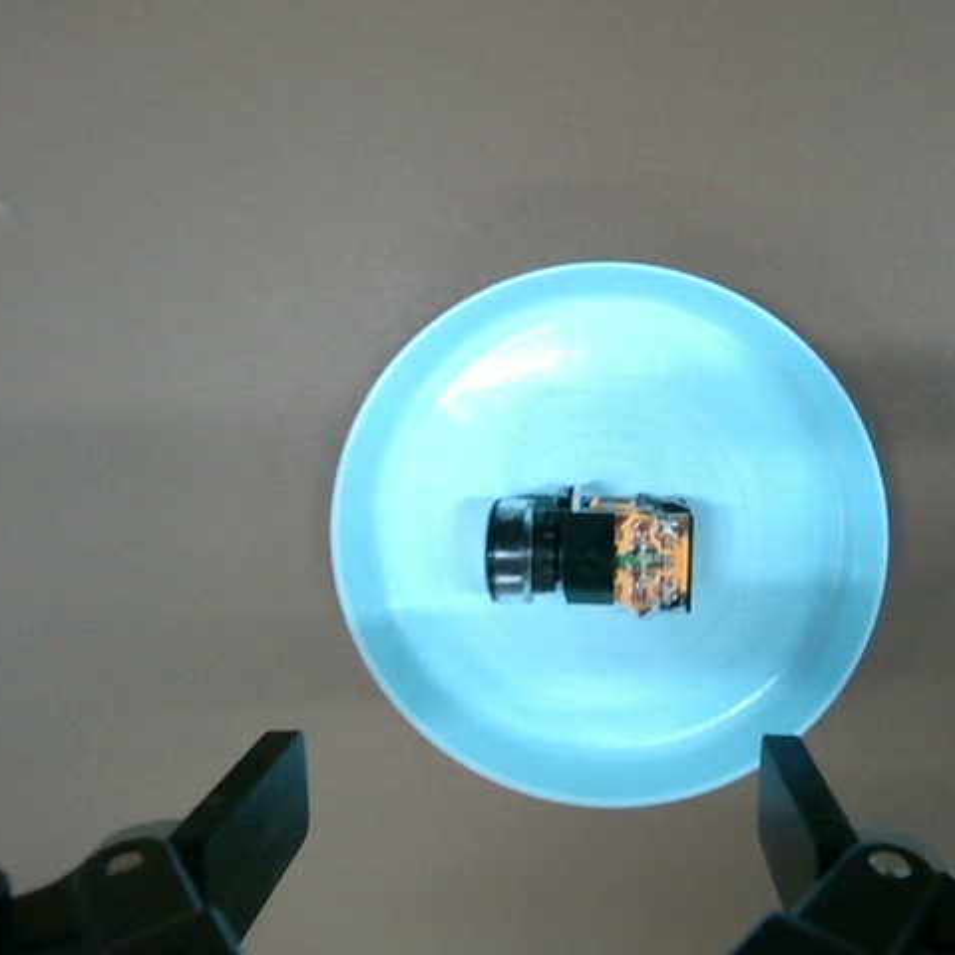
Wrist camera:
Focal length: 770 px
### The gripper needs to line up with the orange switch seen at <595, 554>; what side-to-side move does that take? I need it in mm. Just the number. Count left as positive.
-15

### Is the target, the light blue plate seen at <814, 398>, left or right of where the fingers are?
right

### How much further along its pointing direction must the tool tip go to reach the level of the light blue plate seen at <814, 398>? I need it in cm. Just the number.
9.4

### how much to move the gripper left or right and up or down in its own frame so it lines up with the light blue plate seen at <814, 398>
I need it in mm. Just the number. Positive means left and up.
[-86, 83]

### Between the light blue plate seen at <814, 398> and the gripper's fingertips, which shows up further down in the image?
the gripper's fingertips

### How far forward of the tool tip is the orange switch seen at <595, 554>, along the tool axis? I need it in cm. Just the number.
8.5

